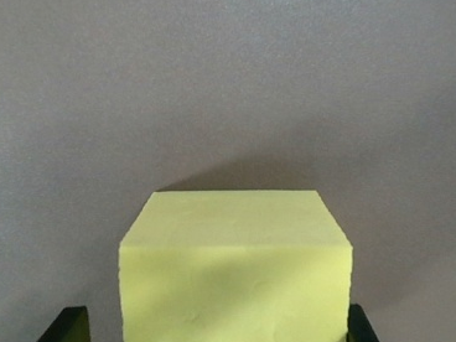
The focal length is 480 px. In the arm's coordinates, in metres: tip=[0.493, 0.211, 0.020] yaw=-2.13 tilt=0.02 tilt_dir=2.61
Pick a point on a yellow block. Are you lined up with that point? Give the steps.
Yellow block: pixel (234, 324)
Spot straight below the gripper: (212, 318)
Offset right in the picture ≈ 0.007 m
Offset up in the picture ≈ 0.016 m
Picture right, in the arm's axes = (cos(yaw), sin(yaw)) = (cos(-2.13), sin(-2.13)) = (-0.531, -0.848)
Picture up, in the arm's axes = (-sin(yaw), cos(yaw)) = (0.848, -0.531)
Move = offset right × picture right + offset up × picture up = 0.007 × (-0.531, -0.848) + 0.016 × (0.848, -0.531) = (0.010, -0.014) m
New position = tip + move = (0.493, 0.211) + (0.010, -0.014) = (0.503, 0.197) m
Distance to move = √(0.010² + (-0.014)²) = 0.017 m
Lined up (within 0.02 m)? 0.017 < 0.02, so yes
